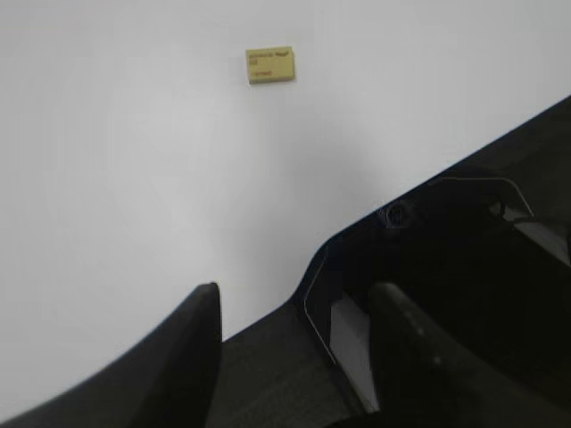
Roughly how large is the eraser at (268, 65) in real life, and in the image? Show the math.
Actual size ≈ 3.3 cm
Edges: (246, 67), (294, 63)
Size in the image = √((294 - 246)² + (67 - 63)²) = 48 px
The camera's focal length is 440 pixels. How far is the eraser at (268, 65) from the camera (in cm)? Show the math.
Depth = focal length × actual size / size in the image = 440 × 3.3 / 48 = 30.2 cm
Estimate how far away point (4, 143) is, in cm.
30.5
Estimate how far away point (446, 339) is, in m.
0.089
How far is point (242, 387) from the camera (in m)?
1.048
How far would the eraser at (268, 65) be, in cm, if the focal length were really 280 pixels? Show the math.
Depth = focal length × actual size / size in the image = 280 × 3.3 / 48 = 19.2 cm
